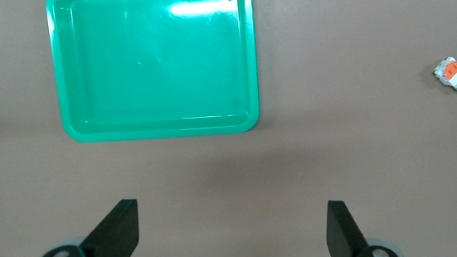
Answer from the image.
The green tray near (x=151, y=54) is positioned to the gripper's left.
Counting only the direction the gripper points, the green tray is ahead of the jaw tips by 39 cm.
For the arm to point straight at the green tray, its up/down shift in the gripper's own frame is 8 cm up.
